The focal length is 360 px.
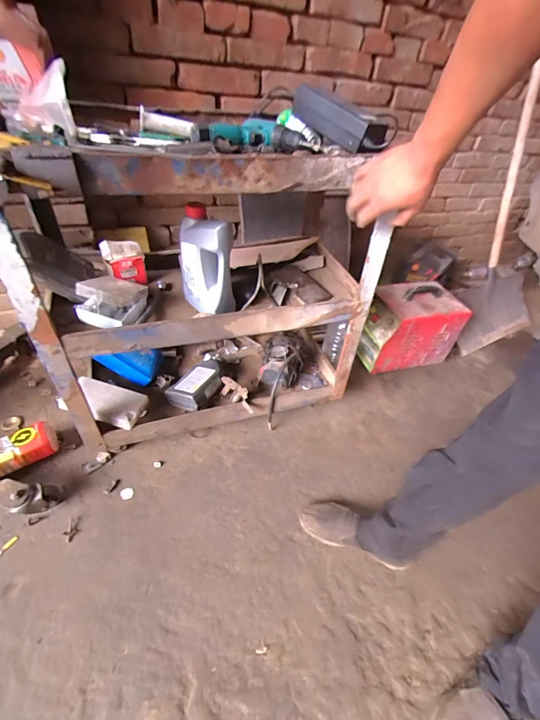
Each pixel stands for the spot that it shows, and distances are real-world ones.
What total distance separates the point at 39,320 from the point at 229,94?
0.77 meters

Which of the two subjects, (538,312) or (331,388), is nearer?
(331,388)

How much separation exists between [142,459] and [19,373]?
1.529 ft

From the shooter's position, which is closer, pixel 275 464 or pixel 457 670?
pixel 457 670

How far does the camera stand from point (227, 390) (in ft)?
3.35

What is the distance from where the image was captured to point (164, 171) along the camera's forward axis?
0.52 metres

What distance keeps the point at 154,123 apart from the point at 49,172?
1.079 ft

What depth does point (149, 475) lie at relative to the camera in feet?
3.03

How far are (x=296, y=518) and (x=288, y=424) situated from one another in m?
0.28

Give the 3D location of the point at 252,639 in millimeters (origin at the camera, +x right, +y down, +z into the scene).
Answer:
(-35, 558, 719)

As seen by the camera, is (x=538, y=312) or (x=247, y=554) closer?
(x=247, y=554)

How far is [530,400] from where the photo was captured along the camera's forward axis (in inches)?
20.68

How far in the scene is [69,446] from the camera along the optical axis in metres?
0.93

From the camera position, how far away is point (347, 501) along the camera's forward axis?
95.0cm

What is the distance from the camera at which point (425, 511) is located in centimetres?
71.7

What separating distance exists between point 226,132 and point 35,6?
1.115 feet

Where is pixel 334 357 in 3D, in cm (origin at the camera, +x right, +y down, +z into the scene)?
(21.1, -0.8, 117.8)

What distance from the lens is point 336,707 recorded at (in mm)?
667

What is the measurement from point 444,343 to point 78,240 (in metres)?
1.22

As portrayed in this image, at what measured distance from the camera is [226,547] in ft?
2.74

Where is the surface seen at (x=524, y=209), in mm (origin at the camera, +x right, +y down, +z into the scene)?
(1373, -815, 1947)

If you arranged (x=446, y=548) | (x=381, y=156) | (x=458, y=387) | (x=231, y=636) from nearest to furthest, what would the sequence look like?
(x=381, y=156) < (x=231, y=636) < (x=446, y=548) < (x=458, y=387)

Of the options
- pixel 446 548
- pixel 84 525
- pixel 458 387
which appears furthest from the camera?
pixel 458 387
